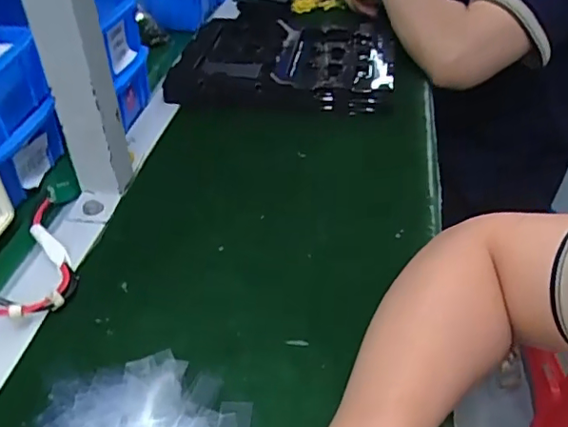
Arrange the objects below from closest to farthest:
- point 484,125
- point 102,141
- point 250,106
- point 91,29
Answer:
point 91,29 < point 102,141 < point 250,106 < point 484,125

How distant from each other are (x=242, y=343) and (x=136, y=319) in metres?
0.085

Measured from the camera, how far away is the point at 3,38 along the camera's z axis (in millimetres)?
518

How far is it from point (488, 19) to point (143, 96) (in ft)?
1.331

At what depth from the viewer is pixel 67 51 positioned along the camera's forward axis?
1.450 feet

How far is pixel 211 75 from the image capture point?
2.258ft

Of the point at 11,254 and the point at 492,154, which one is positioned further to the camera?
the point at 492,154

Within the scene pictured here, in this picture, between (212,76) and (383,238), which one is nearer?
(383,238)

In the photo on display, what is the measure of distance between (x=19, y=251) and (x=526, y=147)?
2.273 feet

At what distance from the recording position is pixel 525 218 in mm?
370

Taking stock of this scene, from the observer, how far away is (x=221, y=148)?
2.089ft

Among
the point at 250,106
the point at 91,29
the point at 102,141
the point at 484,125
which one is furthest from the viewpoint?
the point at 484,125

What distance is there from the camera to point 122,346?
0.392 m

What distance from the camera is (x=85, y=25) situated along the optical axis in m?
0.437

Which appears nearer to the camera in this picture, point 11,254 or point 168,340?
point 168,340

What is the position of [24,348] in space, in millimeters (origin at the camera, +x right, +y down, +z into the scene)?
(-188, 98, 393)

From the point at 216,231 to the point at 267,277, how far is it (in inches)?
2.61

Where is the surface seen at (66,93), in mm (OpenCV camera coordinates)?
(-179, -97, 465)

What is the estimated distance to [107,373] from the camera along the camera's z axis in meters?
0.373

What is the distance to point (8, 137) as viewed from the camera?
0.493 meters

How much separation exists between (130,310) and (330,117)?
0.324 meters

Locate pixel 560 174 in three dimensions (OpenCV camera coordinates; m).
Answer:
(0.435, -0.059, 0.879)

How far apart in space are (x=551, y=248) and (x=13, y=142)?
0.447 metres
